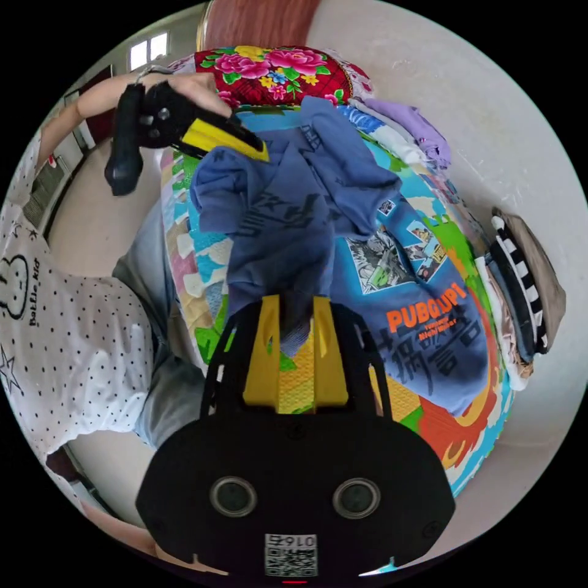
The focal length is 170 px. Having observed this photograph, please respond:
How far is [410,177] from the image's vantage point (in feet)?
1.363

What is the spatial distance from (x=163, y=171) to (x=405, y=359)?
654 millimetres

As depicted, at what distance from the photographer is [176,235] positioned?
253mm

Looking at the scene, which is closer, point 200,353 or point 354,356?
point 354,356

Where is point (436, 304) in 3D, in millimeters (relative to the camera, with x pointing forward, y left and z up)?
(209, -213, -9)

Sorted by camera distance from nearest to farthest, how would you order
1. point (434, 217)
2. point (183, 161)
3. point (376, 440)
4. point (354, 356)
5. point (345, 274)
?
point (376, 440)
point (354, 356)
point (345, 274)
point (183, 161)
point (434, 217)

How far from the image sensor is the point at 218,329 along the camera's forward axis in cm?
19.9

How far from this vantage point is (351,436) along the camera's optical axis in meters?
0.042

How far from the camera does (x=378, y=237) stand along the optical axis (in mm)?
248

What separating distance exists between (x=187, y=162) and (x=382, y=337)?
546 mm

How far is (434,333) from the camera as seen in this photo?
0.195m

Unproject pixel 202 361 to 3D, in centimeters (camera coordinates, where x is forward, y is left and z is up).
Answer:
(18.8, 11.6, -7.8)

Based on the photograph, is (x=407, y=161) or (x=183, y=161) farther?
(x=407, y=161)

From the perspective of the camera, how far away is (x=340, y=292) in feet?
0.722

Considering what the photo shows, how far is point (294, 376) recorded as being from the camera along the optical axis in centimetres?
19.9

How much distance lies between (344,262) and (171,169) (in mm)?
469

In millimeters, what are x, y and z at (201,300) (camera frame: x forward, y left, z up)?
(213, 127, -3)

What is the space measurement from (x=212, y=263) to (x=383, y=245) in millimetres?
259

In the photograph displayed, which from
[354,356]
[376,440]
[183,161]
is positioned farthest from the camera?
[183,161]

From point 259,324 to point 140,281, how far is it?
0.507 meters

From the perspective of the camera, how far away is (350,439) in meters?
0.041

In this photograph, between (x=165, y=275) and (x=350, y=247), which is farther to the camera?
(x=165, y=275)

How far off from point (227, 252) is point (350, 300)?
0.592 ft
